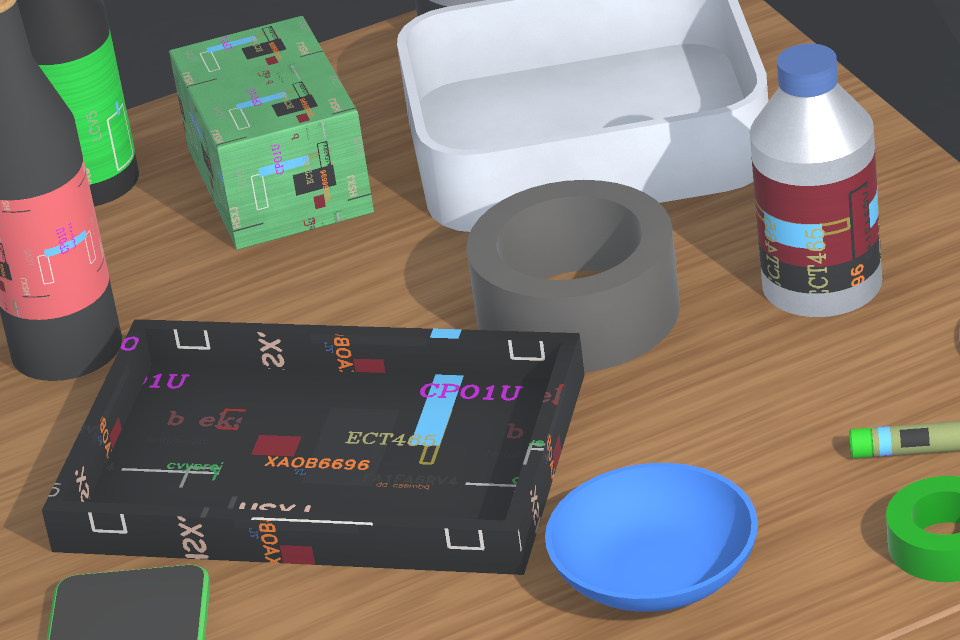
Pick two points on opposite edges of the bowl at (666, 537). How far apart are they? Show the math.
Physical span ≈ 9.9 cm
Edges: (545, 537), (755, 537)
Span in the image = 755 − 545 = 210 px
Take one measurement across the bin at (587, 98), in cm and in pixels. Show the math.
Physical span ≈ 19.7 cm
Edges: (410, 126), (765, 72)
Span in the image = √((765 − 410)² + (126 − 72)²) = 359 px
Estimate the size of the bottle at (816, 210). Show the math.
Physical span ≈ 14.5 cm
Edges: (805, 44), (824, 316)
Span in the image = √((824 − 805)² + (316 − 44)²) = 273 px
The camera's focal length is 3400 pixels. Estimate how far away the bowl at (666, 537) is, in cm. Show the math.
Depth = focal length × physical span / span in the image = 3400 × 9.9 / 210 = 160.3 cm
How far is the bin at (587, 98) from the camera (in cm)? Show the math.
Depth = focal length × physical span / span in the image = 3400 × 19.7 / 359 = 186.6 cm
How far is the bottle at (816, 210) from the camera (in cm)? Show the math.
Depth = focal length × physical span / span in the image = 3400 × 14.5 / 273 = 180.6 cm
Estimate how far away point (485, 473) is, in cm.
168.3
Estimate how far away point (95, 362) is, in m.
1.795
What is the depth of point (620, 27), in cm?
198.0
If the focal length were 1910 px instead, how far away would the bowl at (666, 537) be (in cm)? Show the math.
Depth = focal length × physical span / span in the image = 1910 × 9.9 / 210 = 90.0 cm
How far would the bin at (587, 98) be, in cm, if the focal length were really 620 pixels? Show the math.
Depth = focal length × physical span / span in the image = 620 × 19.7 / 359 = 34.0 cm
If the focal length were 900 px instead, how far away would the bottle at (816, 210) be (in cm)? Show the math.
Depth = focal length × physical span / span in the image = 900 × 14.5 / 273 = 47.8 cm
